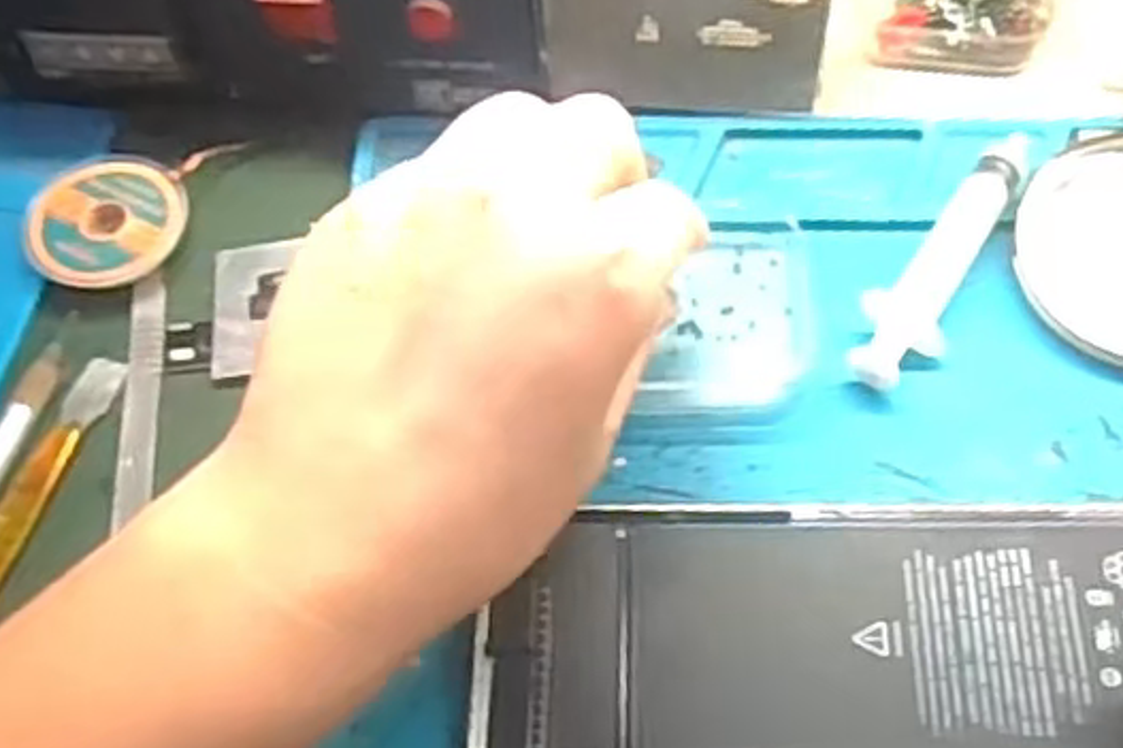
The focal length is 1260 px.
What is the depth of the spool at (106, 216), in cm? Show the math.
Edge pixels: (24, 225), (187, 225)
Real span ≈ 4.7 cm
Apparent span = 187 - 24 = 163 px
Distance from the camera = focal length × real span / apparent span = 1260 × 4.7 / 163 = 36.3 cm
